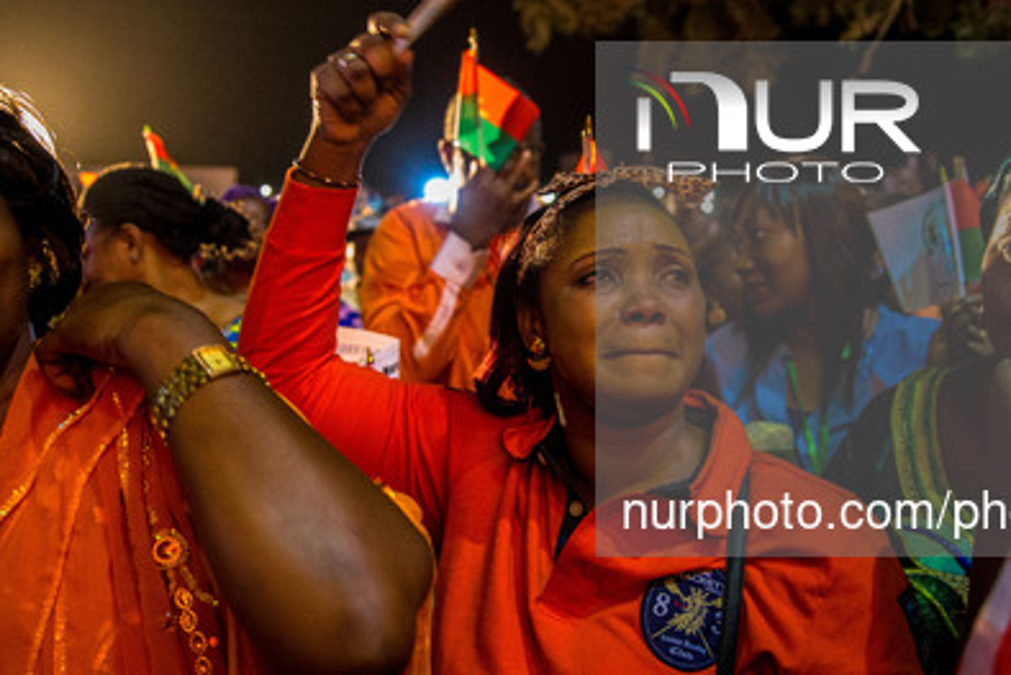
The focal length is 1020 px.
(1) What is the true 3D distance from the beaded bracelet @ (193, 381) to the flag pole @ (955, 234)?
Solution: 86.2 cm
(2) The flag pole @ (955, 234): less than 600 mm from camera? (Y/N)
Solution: N
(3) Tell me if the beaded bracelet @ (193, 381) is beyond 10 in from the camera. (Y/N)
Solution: Y
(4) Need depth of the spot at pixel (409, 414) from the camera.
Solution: 98.0 cm
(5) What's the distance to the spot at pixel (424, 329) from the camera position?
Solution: 170.1 cm
